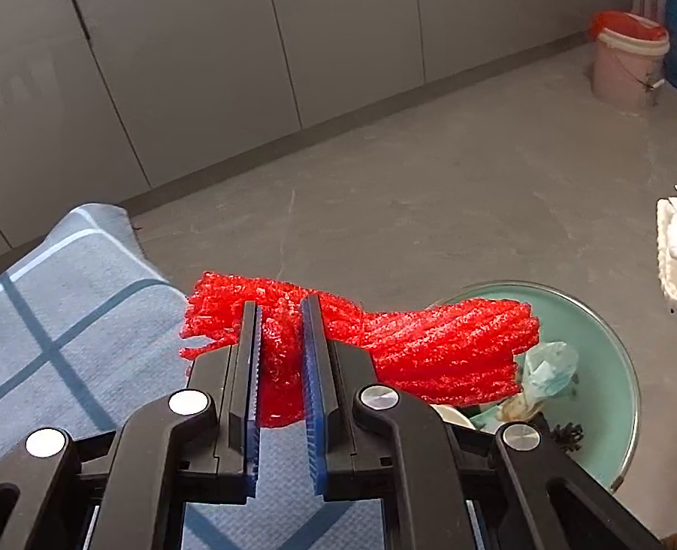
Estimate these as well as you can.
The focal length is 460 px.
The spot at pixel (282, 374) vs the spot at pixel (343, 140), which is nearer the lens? the spot at pixel (282, 374)
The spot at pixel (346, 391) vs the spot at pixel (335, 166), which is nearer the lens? the spot at pixel (346, 391)
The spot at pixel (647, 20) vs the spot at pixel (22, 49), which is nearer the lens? the spot at pixel (22, 49)
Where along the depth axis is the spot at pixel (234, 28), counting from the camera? 0.918 m
